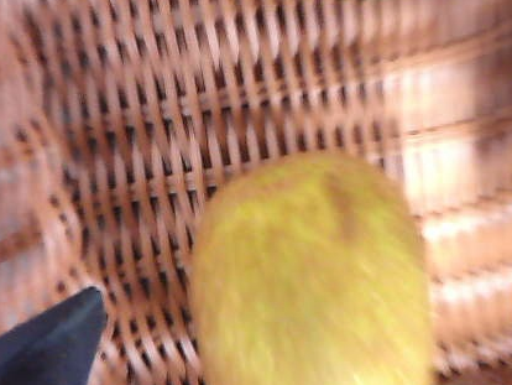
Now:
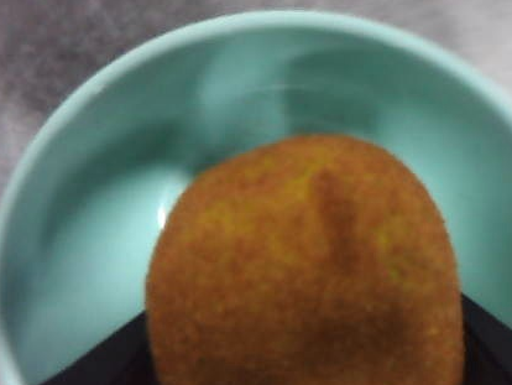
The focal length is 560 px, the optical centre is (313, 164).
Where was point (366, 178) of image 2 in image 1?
moved
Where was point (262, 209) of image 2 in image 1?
moved
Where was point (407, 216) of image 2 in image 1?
moved
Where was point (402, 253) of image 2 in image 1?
moved
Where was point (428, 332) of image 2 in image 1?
moved
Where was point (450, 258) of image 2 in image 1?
moved
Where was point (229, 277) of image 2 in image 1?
moved
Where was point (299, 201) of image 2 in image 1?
moved
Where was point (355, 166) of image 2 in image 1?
moved
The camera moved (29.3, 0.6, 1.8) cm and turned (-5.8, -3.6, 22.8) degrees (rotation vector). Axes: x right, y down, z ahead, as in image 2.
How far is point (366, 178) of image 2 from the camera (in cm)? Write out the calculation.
Same point in image 1: it moved, so can't triangulate
Depth ≈ 8.7 cm
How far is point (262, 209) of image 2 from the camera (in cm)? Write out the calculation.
Same point in image 1: it moved, so can't triangulate
Depth ≈ 8.4 cm
